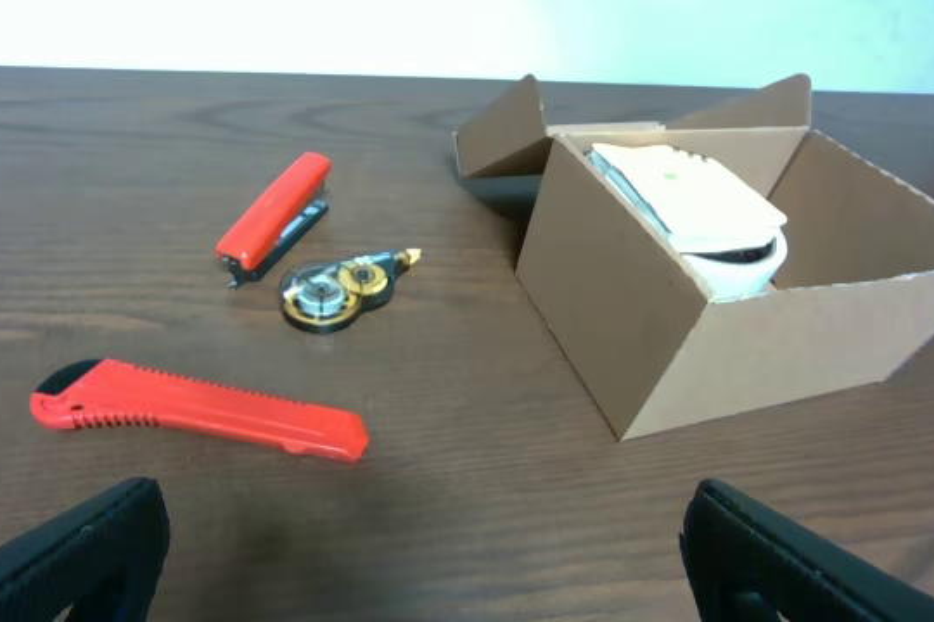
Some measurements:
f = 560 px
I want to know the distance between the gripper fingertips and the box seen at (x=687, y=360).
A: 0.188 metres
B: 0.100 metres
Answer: A
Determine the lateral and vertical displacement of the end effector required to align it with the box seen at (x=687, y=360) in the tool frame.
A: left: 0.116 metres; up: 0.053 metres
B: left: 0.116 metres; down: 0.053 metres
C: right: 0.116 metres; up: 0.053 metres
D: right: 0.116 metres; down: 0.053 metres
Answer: D
